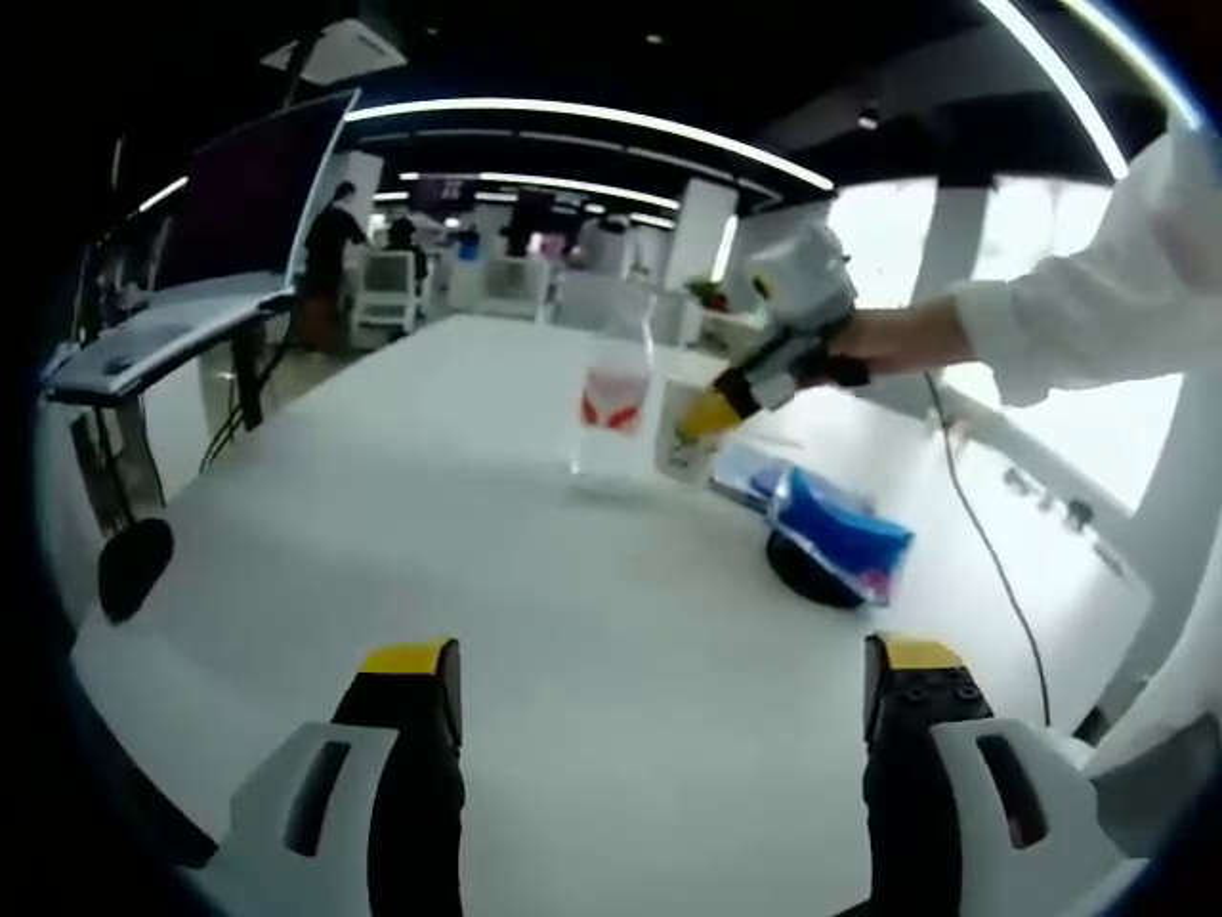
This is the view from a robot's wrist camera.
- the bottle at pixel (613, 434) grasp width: 5.2 cm
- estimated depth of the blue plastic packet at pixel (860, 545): 30.5 cm
